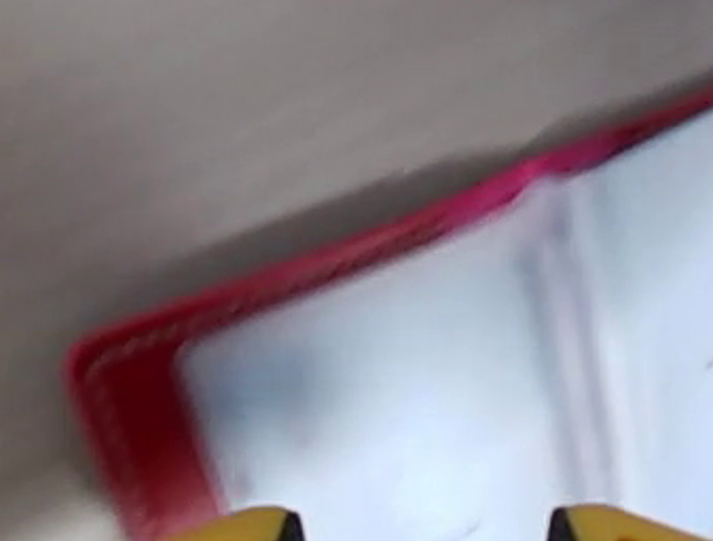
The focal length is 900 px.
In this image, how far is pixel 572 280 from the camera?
147mm

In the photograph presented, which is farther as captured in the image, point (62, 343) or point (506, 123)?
point (506, 123)

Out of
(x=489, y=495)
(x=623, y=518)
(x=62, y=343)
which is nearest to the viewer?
(x=623, y=518)

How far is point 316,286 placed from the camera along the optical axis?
12.6 centimetres

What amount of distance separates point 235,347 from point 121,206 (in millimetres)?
24

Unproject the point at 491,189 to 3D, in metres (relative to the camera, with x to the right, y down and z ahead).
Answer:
(0.022, -0.013, 0.141)

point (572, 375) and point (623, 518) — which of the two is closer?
point (623, 518)

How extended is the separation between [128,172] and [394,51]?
0.04 meters

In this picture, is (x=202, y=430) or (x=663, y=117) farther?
(x=663, y=117)

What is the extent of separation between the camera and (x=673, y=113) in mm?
164

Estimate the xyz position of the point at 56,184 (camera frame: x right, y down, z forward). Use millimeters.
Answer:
(-38, -10, 108)

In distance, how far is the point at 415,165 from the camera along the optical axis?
13.6cm

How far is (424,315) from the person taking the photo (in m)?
0.13

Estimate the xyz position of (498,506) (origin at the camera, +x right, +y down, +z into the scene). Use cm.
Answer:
(2.3, 4.0, 14.5)

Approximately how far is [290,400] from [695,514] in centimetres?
10.4

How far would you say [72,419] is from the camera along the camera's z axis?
114mm

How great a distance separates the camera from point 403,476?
0.441 feet

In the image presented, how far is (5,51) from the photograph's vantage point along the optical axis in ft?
0.34

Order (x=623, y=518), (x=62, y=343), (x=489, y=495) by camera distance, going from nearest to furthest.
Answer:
(x=623, y=518) → (x=62, y=343) → (x=489, y=495)

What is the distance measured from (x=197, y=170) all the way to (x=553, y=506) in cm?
8.6

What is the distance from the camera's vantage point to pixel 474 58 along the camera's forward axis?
5.48 inches

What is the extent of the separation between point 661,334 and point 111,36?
0.11 meters
